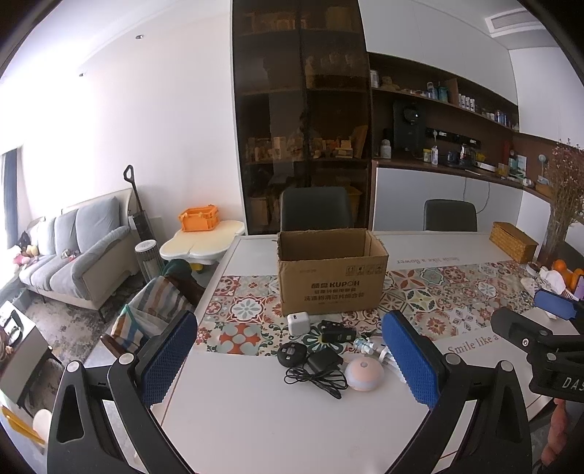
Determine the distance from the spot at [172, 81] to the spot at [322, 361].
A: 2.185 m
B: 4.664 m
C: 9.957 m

A

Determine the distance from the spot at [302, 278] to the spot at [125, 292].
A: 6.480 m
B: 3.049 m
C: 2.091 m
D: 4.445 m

C

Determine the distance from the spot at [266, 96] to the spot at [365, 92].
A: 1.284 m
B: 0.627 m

B

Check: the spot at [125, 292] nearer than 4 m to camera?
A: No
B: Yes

B

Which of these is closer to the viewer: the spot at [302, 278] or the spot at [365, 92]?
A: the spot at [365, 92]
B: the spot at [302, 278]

B

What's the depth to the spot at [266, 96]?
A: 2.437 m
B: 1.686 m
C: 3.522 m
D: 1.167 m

D

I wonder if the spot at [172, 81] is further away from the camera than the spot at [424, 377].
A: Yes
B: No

A

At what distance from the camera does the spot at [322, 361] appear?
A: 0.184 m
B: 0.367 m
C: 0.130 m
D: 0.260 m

B

